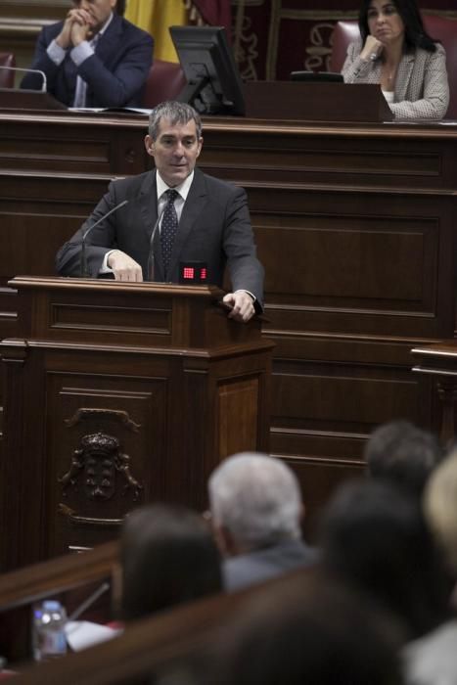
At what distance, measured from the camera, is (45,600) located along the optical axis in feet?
13.7

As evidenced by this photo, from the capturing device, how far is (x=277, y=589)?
8.91 feet

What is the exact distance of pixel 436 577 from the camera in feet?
11.0

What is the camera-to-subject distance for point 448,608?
3412 millimetres

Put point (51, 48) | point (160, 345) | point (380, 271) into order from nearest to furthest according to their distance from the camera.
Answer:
point (160, 345) < point (380, 271) < point (51, 48)

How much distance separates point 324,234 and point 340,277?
0.61 ft

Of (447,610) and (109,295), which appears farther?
(109,295)

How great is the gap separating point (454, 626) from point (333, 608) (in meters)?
0.73

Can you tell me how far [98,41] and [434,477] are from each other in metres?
9.27

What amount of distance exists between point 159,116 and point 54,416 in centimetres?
142

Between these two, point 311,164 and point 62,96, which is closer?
point 311,164

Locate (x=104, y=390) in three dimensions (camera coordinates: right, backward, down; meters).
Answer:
(-0.38, -8.18, 0.15)

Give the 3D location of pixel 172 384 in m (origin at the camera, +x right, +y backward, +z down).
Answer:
(-0.17, -8.04, 0.12)

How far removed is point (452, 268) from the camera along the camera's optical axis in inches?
413

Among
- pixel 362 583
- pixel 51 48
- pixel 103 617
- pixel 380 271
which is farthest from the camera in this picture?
pixel 51 48

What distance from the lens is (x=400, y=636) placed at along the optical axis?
2.65 metres

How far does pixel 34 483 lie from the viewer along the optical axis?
827 cm

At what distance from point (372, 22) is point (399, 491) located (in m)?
8.60

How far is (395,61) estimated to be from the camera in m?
12.2

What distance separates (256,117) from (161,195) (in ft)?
6.03

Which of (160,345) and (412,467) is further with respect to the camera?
(160,345)

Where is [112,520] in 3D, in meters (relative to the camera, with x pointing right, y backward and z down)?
(-0.35, -8.16, 0.53)

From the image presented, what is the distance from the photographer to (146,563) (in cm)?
357
